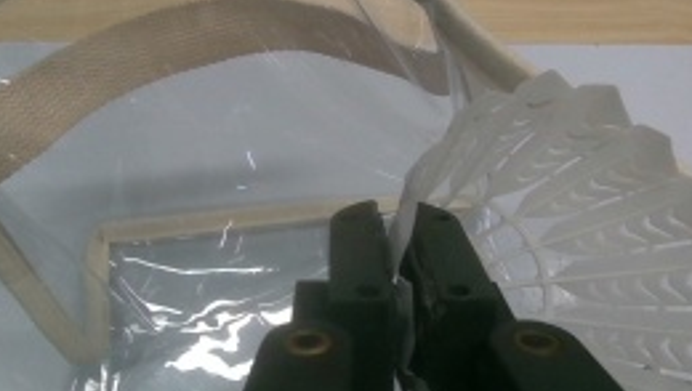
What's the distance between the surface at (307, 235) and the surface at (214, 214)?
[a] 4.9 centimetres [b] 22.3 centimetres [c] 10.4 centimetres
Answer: [a]
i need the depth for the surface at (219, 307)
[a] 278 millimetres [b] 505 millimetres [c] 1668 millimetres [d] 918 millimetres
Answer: [a]
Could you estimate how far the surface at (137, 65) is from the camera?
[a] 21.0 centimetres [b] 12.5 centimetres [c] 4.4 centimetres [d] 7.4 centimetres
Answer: [a]
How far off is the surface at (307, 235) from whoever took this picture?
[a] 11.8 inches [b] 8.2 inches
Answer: [a]
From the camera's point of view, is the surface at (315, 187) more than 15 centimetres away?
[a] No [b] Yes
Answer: [b]
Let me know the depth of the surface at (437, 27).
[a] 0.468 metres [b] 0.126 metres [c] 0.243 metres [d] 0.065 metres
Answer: [b]
